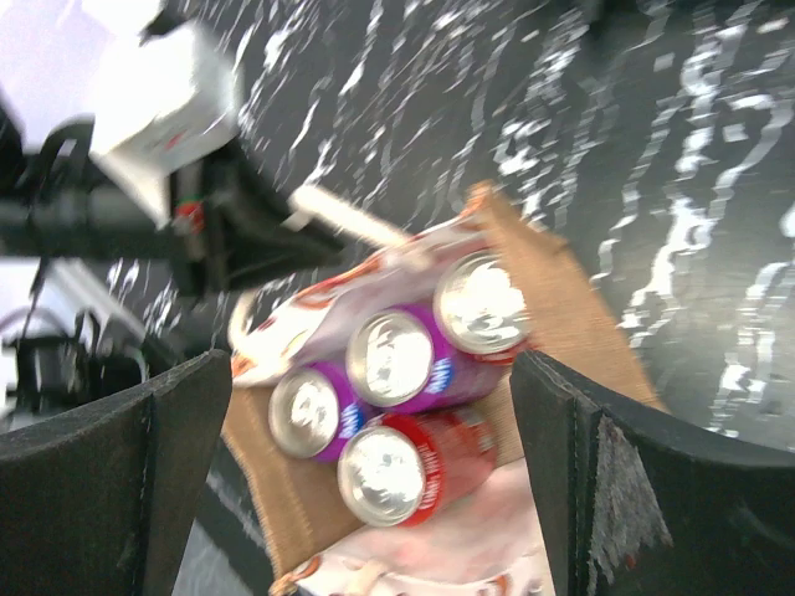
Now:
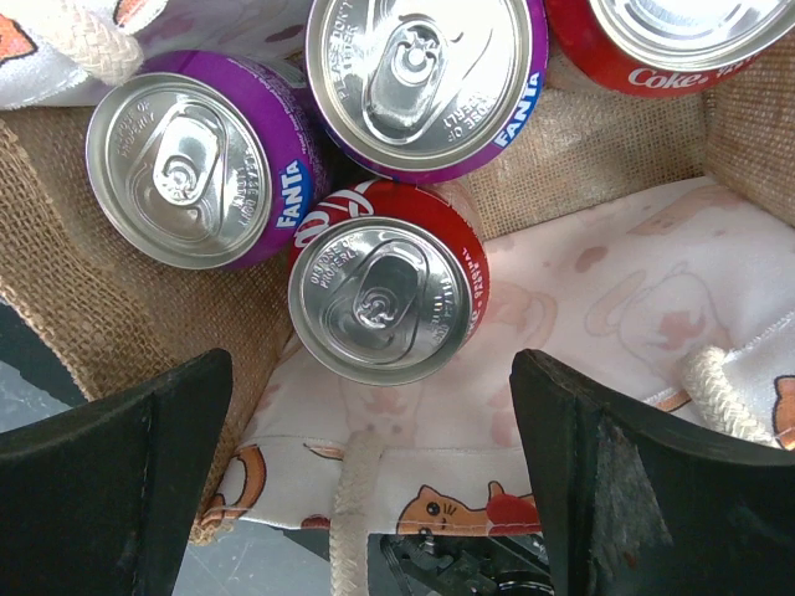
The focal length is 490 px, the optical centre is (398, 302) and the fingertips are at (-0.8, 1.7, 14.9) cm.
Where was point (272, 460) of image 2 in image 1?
[323, 566]
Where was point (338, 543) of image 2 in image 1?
out of view
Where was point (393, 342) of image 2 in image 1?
[390, 499]
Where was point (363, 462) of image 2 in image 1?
[368, 574]
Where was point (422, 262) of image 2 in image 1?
[401, 450]
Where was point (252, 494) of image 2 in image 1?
[307, 573]
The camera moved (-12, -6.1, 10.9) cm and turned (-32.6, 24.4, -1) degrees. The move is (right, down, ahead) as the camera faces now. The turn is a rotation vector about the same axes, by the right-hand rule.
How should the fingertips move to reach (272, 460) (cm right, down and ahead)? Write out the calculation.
Match in image 1: (323, 566)
Lens distortion: small
With the camera's turn undone = (323, 566) rotated by (32.6, -24.4, 1) degrees = (98, 274)
Shift in y = 274 - 460 = -186 px
Pixels from centre = 274 - 302 = -28 px
Depth = (focal length * move down - pixels from centre * move ahead) / shift = (490 * (-6.1) - (-28) * 10.9) / (-186) = (-2989 - (-305.2)) / (-186) = -2683.8 / (-186) = 14.4 cm
Right of the camera = (x - centre x) * depth / focal length = (272 - 398) * 14.4 / 490 = -3.7 cm
Down from the camera = (y - centre y) * depth / focal length = (460 - 302) * 14.4 / 490 = 4.6 cm
Offset = (right, down, depth) - fingertips = (-3.7, 4.6, 14.4) - (-0.8, 1.7, 14.9) = (-2.9, 2.9, -0.5) cm
If I closed now, would that point be between the fingertips? maybe
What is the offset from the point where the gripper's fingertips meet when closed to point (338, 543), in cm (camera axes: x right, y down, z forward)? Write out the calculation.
Match in image 1: out of view, so can't triangulate
Estimated depth ~ 13.6 cm
Right of the camera = (x - centre x) * depth / focal length = (338 - 398) * 13.6 / 490 = -1.7 cm
Down from the camera = (y - centre y) * depth / focal length = (543 - 302) * 13.6 / 490 = 6.7 cm
Offset = (right, down, depth) - fingertips = (-1.7, 6.7, 13.6) - (-0.8, 1.7, 14.9) = (-0.9, 5.0, -1.3) cm
If I closed now, would that point be between the fingertips? no
